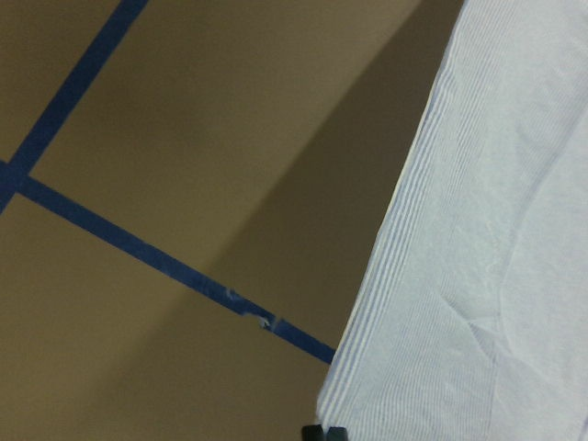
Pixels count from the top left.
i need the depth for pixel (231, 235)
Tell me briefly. Pixel (231, 235) lies at roughly 23.7 cm from the camera.
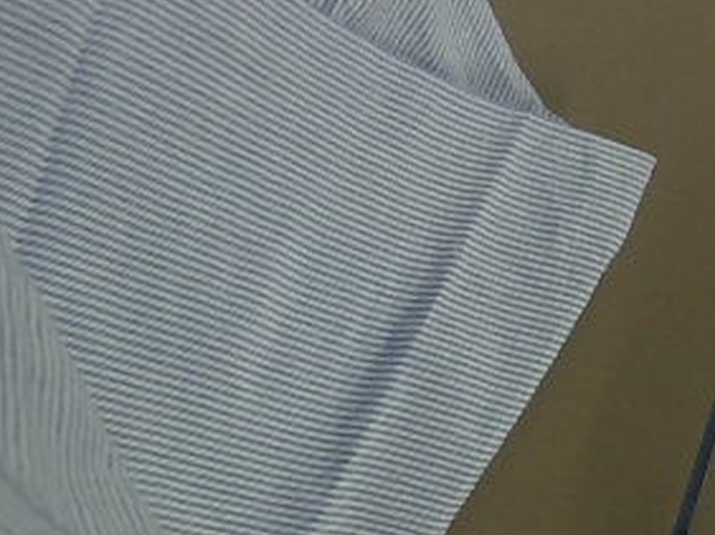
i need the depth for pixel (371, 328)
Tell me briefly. Pixel (371, 328) lies at roughly 35.0 cm from the camera.
